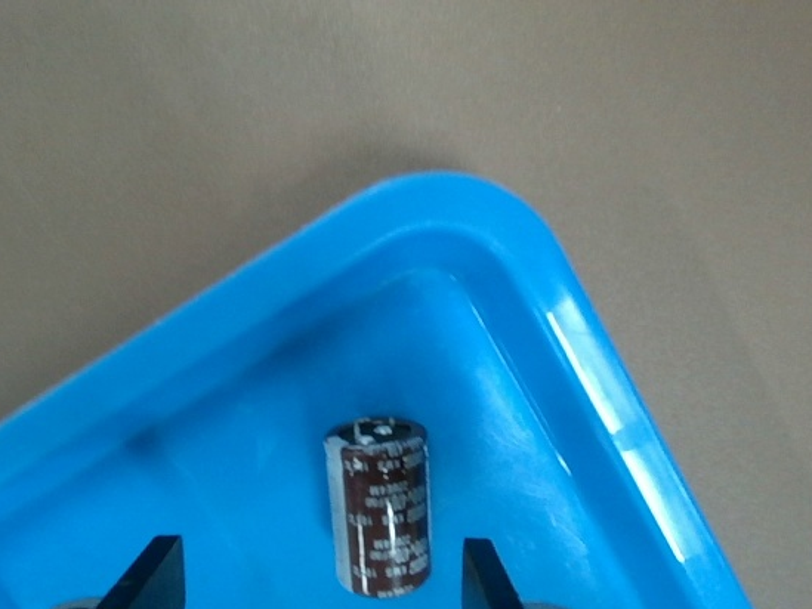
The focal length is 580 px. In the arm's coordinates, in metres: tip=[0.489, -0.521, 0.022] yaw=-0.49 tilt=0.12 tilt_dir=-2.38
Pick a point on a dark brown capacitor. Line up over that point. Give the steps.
Dark brown capacitor: pixel (380, 506)
Where the gripper would land: (330, 529)
Error right in the picture ≈ 0.017 m
Error up in the picture ≈ 0.023 m
Picture right, in the arm's axes = (cos(yaw), sin(yaw)) = (cos(-0.49), sin(-0.49)) = (0.882, -0.471)
Picture up, in the arm's axes = (-sin(yaw), cos(yaw)) = (0.471, 0.882)
Move = error right * picture right + error up * picture up = 0.017 * (0.882, -0.471) + 0.023 * (0.471, 0.882) = (0.026, 0.012) m
Goal = tip + move = (0.489, -0.521) + (0.026, 0.012) = (0.515, -0.509) m
Length of the move = sqrt(0.026^2 + 0.012^2) = 0.029 m
Lined up before the move (within 0.02 m)? 0.029 >= 0.02, so no
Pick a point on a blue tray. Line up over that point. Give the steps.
Blue tray: pixel (576, 339)
Where the gripper would land: (330, 529)
Error right in the picture ≈ 0.066 m
Error up in the picture ≈ 0.069 m
Picture right, in the arm's axes = (cos(yaw), sin(yaw)) = (cos(-0.49), sin(-0.49)) = (0.882, -0.471)
Picture up, in the arm's axes = (-sin(yaw), cos(yaw)) = (0.471, 0.882)
Move = error right * picture right + error up * picture up = 0.066 * (0.882, -0.471) + 0.069 * (0.471, 0.882) = (0.091, 0.030) m
Goal = tip + move = (0.489, -0.521) + (0.091, 0.030) = (0.580, -0.491) m
Length of the move = sqrt(0.091^2 + 0.030^2) = 0.096 m
Lined up before the move (within 0.02 m)? 0.096 >= 0.02, so no
